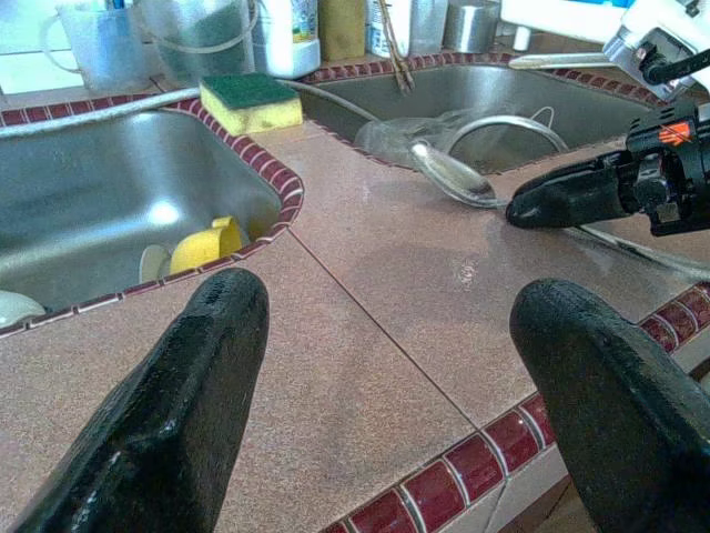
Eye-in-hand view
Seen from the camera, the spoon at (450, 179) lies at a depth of 11 inches.
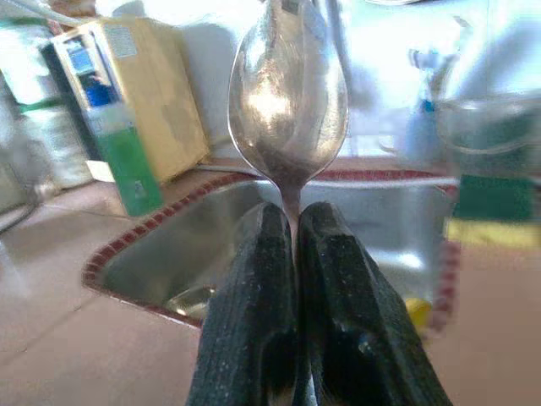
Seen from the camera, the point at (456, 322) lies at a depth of 9 inches.
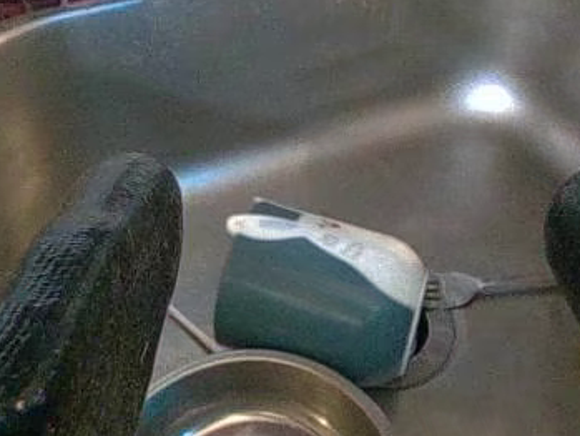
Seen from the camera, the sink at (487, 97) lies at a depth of 19 inches.
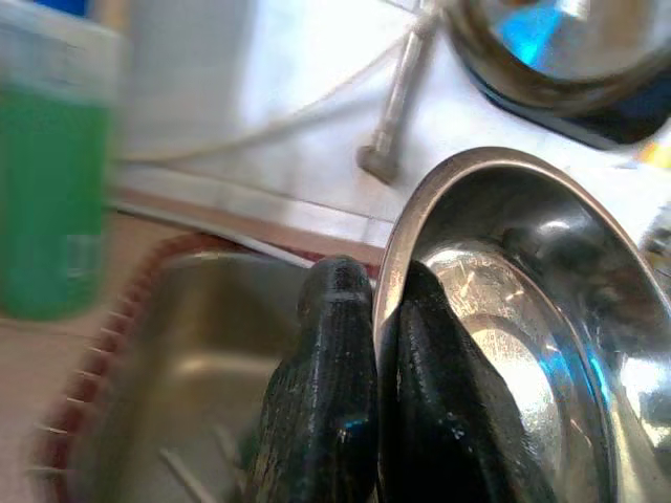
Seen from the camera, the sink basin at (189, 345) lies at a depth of 17 inches.
